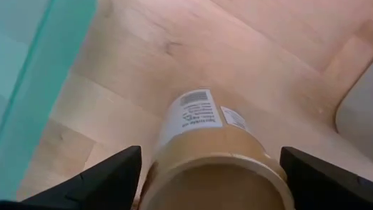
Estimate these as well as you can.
Quick one: fingertip distance to the tan round spice jar located at (211, 177) in m? Return JSON.
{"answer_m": 0.025}
